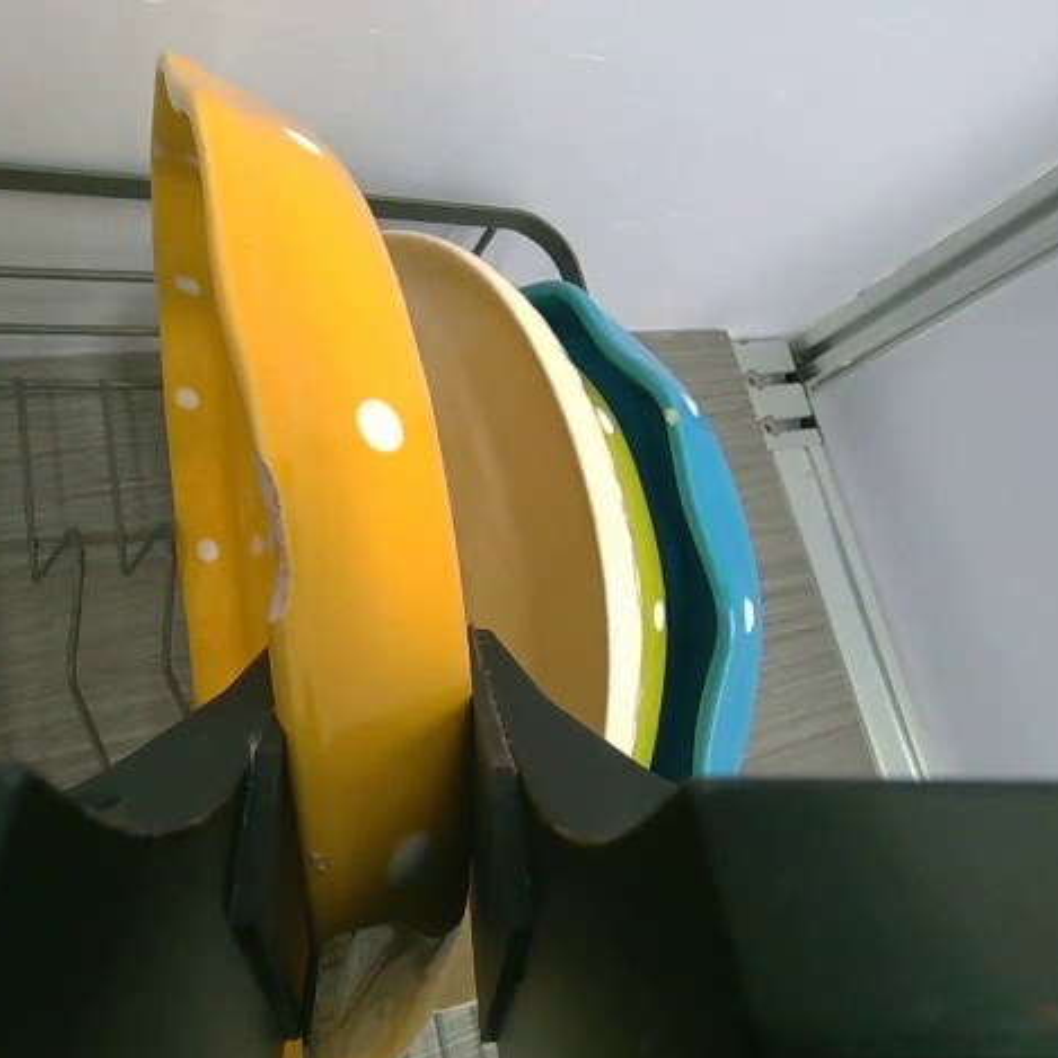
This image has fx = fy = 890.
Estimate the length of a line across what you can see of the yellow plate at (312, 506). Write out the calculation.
Real size ≈ 10.1 cm
Edge pixels: (271, 112), (358, 928)
Apparent size = √((358 − 271)² + (928 − 112)²) = 821 px
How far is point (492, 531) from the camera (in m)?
0.180
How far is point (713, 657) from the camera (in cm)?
19.6
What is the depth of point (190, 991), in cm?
6.2
